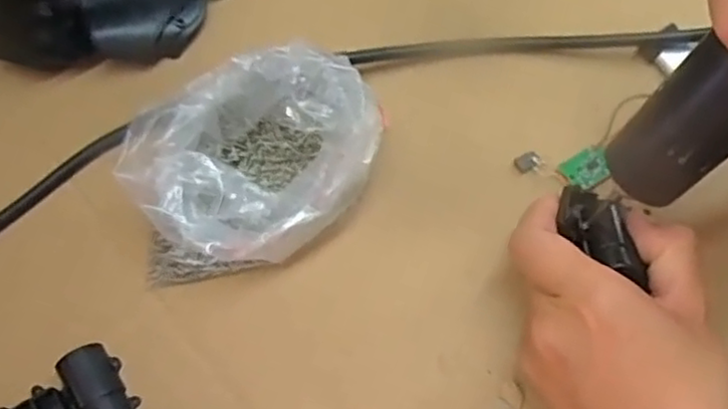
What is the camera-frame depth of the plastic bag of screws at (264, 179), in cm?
32.0
